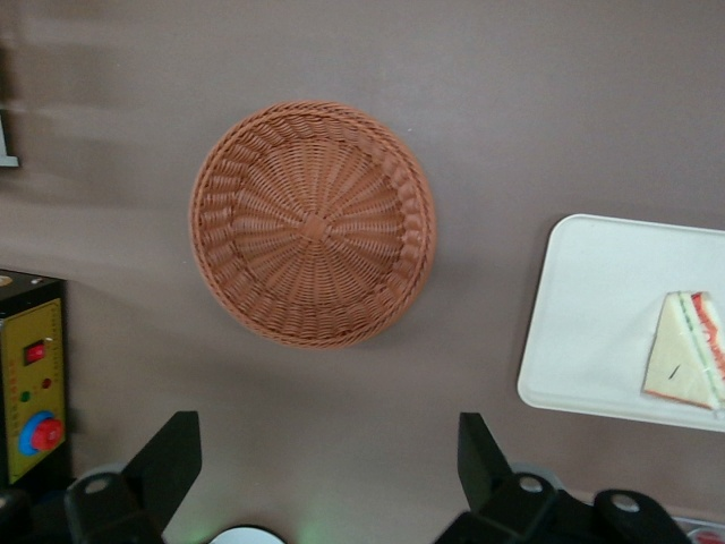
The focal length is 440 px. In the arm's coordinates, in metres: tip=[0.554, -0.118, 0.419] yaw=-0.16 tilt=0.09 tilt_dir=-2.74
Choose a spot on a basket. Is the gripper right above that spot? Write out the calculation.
Basket: pixel (314, 222)
Going straight down, the gripper lands at: (379, 250)
Offset right in the image ≈ -0.082 m
Offset up in the image ≈ 0.035 m
Image right, in the arm's axes = (cos(yaw), sin(yaw)) = (cos(-0.16), sin(-0.16)) = (0.987, -0.159)
Image up, in the arm's axes = (-sin(yaw), cos(yaw)) = (0.159, 0.987)
Move = offset right × image right + offset up × image up = -0.082 × (0.987, -0.159) + 0.035 × (0.159, 0.987) = (-0.075, 0.048) m
New position = tip + move = (0.554, -0.118) + (-0.075, 0.048) = (0.479, -0.070) m
Length of the move = √((-0.075)² + 0.048²) = 0.089 m
Lined up (within 0.02 m)? 0.089 ≥ 0.02, so no
